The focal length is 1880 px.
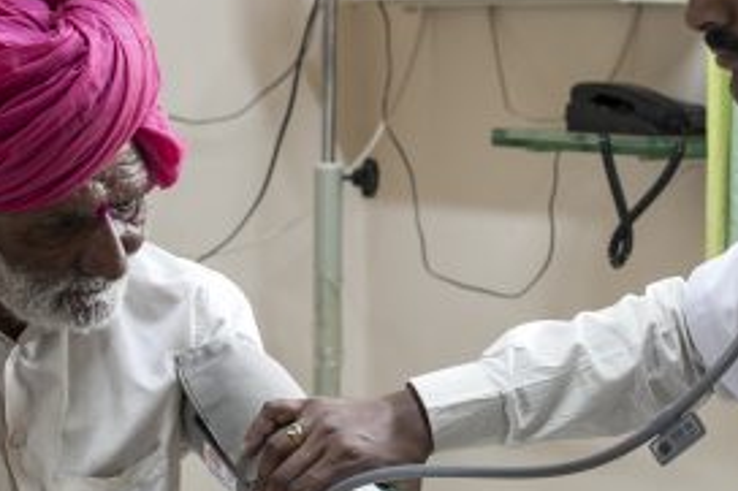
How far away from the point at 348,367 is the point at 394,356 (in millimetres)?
110

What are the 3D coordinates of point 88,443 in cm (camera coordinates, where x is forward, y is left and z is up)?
(183, 27, -19)

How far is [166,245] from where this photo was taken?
3.03 metres

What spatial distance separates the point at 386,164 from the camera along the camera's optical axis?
318 cm

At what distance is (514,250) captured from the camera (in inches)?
115

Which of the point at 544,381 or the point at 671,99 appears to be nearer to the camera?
the point at 544,381

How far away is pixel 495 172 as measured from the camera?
2.96m

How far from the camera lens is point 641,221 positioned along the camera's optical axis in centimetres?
270

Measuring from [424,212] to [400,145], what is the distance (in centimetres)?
13

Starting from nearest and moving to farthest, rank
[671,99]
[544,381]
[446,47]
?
[544,381]
[671,99]
[446,47]

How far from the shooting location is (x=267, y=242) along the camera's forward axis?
10.3ft

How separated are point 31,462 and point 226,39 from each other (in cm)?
138

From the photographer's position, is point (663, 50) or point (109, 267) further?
point (663, 50)

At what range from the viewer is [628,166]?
2718mm

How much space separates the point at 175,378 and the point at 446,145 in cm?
126

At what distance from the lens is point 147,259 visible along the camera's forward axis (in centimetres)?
193

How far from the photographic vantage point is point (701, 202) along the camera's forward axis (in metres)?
2.60

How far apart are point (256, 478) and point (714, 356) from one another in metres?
0.42

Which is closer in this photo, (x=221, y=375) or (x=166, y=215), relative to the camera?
(x=221, y=375)

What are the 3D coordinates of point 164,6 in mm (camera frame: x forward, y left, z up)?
(2982, 321, 374)

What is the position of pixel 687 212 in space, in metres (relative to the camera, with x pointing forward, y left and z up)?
(2.63, -0.45, 0.05)

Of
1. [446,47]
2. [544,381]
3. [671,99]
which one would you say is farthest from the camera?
[446,47]

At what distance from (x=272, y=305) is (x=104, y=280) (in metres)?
1.42
